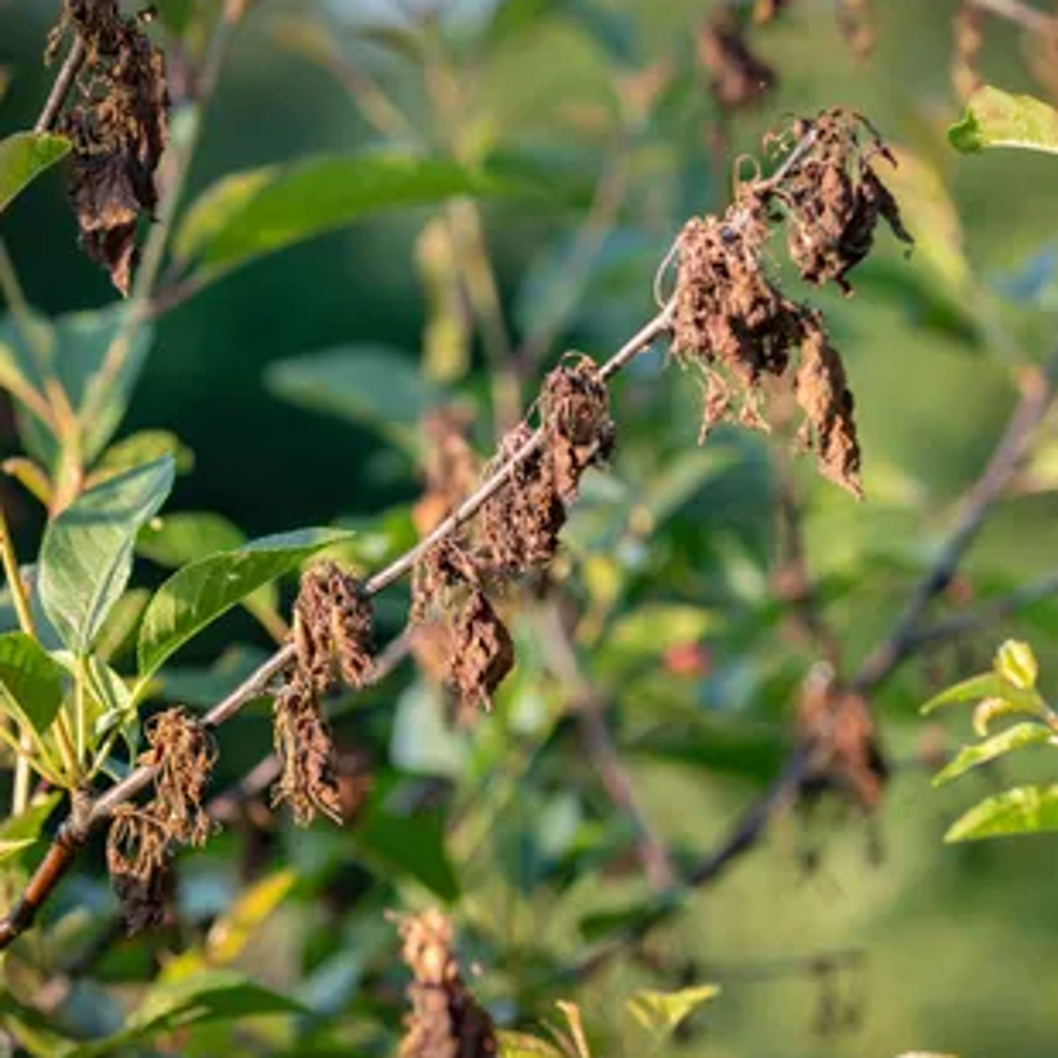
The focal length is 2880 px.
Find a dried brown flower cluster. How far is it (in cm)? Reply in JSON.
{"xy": [758, 306], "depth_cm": 60.6}
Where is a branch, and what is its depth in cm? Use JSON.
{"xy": [231, 710], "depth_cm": 62.8}
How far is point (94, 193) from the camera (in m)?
0.63
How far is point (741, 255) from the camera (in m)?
0.61
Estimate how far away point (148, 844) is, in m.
0.62
